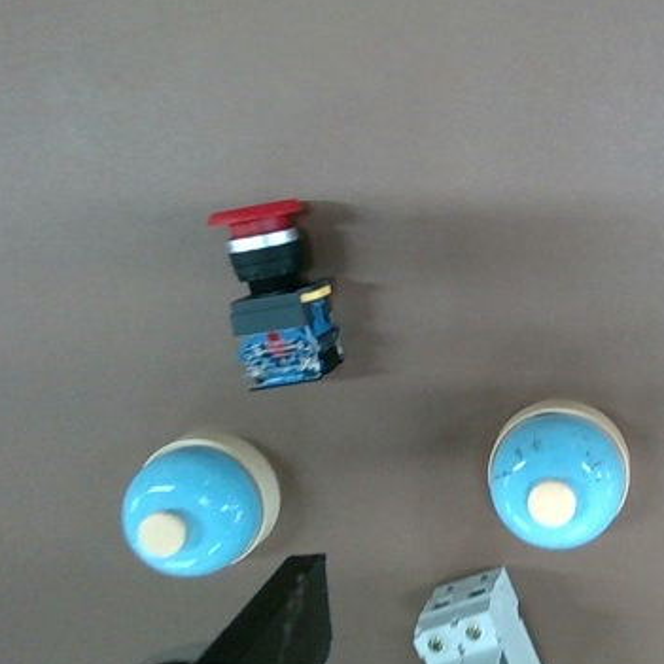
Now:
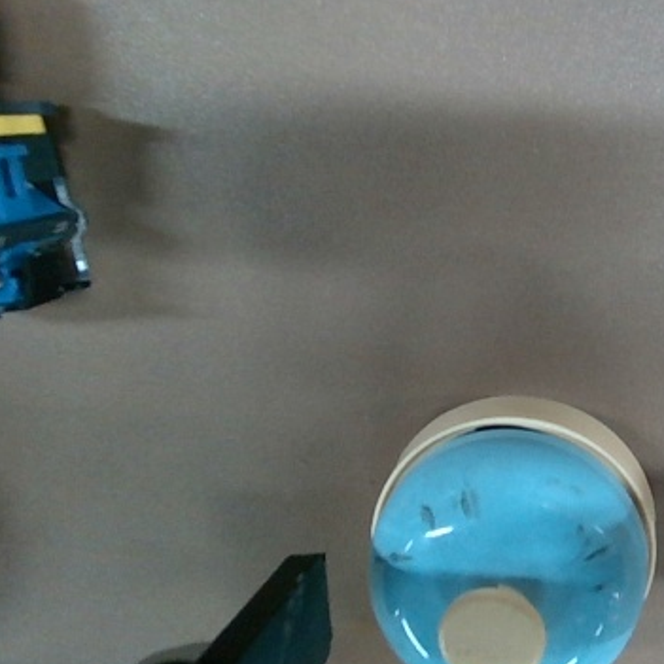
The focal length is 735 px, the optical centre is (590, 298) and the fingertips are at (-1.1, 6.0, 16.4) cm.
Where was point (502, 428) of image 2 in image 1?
[550, 413]
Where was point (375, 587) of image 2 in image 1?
[494, 489]
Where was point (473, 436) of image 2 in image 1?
[537, 417]
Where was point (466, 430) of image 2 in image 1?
[533, 415]
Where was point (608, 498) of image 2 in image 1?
[600, 441]
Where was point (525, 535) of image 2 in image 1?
[564, 458]
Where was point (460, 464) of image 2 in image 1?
[532, 429]
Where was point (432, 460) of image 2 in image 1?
[518, 429]
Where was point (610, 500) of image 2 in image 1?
[601, 442]
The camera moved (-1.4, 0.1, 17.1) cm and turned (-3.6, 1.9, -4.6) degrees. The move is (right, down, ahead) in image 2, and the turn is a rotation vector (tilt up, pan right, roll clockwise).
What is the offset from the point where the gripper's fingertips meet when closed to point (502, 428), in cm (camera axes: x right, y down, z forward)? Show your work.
Same point in image 1: (550, 413)
Lens distortion: small
Without the rotation = (550, 413) rotated by (3.6, -1.9, 4.6) degrees = (519, 362)
Disparity in y = 362 - 428 = -66 px
Pixels from centre = 362 - 298 = 64 px
Depth = (focal length × move down - pixels from centre × move ahead) / disparity = (735 × 0.1 - 64 × 17.1) / (-66) = (73.5 - 1094.4) / (-66) = -1020.9 / (-66) = 15.5 cm
Right of the camera = (x - centre x) × depth / focal length = (502 - 590) × 15.5 / 735 = -1.9 cm
Down from the camera = (y - centre y) × depth / focal length = (428 - 298) × 15.5 / 735 = 2.7 cm
From the fingertips = (right, down, depth) - fingertips = (-1.9, 2.7, 15.5) - (-1.1, 6.0, 16.4) = (-0.8, -3.3, -0.9) cm
Would closing now pinch that exact spot? no
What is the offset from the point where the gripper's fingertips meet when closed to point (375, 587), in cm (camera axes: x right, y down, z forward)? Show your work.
Same point in image 1: (494, 489)
Lens distortion: small
Without the rotation = (494, 489) rotated by (3.6, -1.9, 4.6) degrees = (458, 432)
Disparity in y = 432 - 587 = -155 px
Pixels from centre = 432 - 298 = 134 px
Depth = (focal length × move down - pixels from centre × move ahead) / disparity = (735 × 0.1 - 134 × 17.1) / (-155) = (73.5 - 2291.4) / (-155) = -2217.9 / (-155) = 14.3 cm
Right of the camera = (x - centre x) × depth / focal length = (375 - 590) × 14.3 / 735 = -4.2 cm
Down from the camera = (y - centre y) × depth / focal length = (587 - 298) × 14.3 / 735 = 5.6 cm
From the fingertips = (right, down, depth) - fingertips = (-4.2, 5.6, 14.3) - (-1.1, 6.0, 16.4) = (-3.1, -0.4, -2.1) cm
Would closing now pinch that exact spot? maybe
